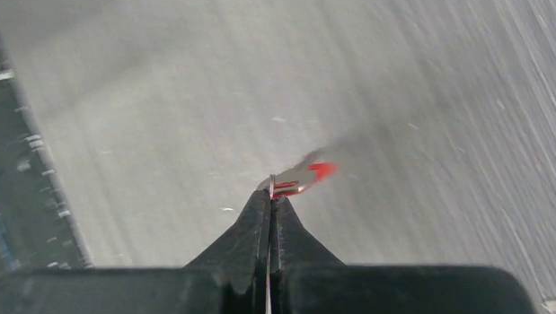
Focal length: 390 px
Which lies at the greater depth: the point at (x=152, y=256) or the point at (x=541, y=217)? point at (x=152, y=256)
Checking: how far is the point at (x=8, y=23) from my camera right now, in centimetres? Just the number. 29.2
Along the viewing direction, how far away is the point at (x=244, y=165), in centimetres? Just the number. 26.6
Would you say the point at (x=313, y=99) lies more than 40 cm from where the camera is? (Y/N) N
